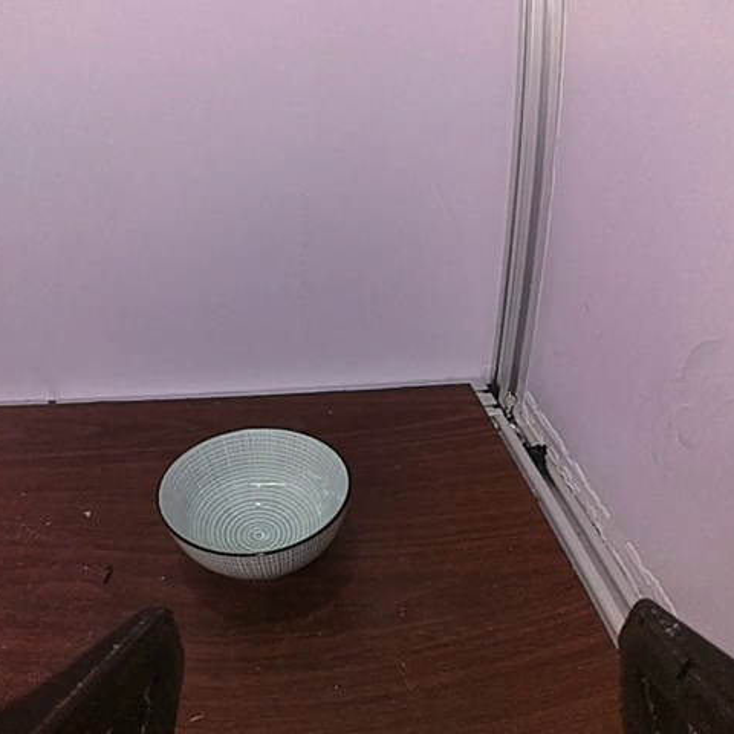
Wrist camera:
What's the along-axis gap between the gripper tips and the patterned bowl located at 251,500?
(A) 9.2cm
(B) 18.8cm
B
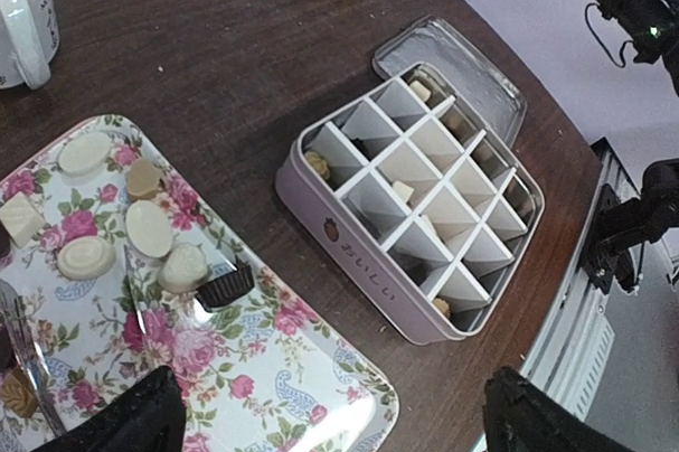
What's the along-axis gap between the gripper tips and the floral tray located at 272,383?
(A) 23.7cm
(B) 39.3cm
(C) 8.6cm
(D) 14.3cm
C
